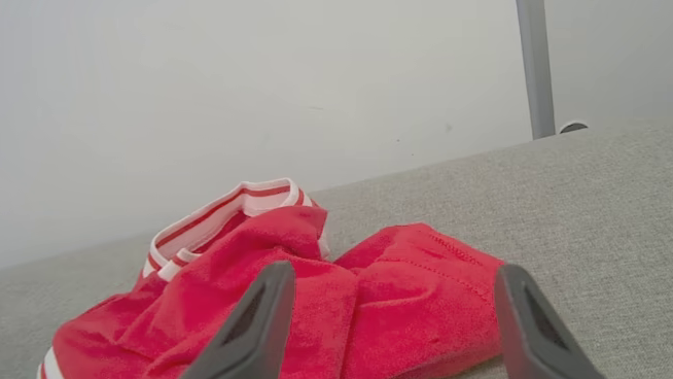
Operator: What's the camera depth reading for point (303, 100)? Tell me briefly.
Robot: The depth of point (303, 100) is 62.3 cm.
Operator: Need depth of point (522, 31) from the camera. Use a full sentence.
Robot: The estimated depth of point (522, 31) from the camera is 57.6 cm.
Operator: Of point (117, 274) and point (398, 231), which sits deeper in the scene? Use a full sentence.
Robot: In terms of distance to the camera, between point (117, 274) and point (398, 231) the larger belongs to point (117, 274).
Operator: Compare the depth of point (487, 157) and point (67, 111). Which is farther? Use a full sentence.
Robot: Of point (487, 157) and point (67, 111), the camera is farther from point (67, 111).
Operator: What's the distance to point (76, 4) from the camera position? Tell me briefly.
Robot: The depth of point (76, 4) is 59.2 cm.
